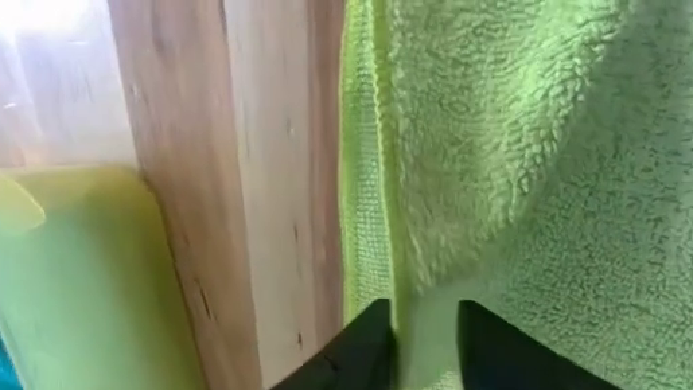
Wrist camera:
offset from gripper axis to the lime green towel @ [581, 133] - 0.042 m to the right; 0.044 m up
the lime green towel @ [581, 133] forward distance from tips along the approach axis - 0.026 m
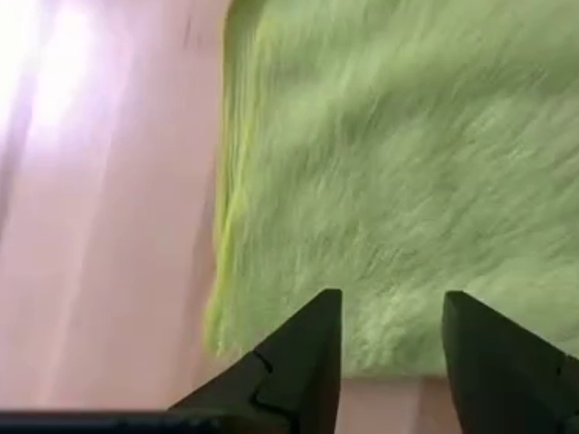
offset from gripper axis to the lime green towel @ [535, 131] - 0.040 m to the right; 0.033 m up
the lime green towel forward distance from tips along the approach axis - 0.044 m
